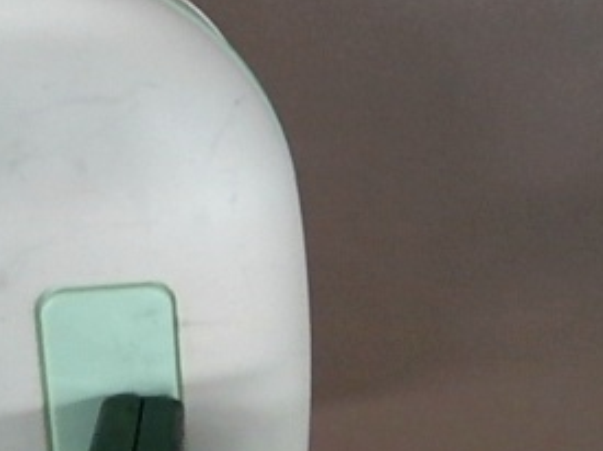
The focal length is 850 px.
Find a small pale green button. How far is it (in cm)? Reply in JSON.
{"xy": [108, 338], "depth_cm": 15.2}
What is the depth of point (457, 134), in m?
0.333
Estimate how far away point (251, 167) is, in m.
0.156
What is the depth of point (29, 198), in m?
0.147
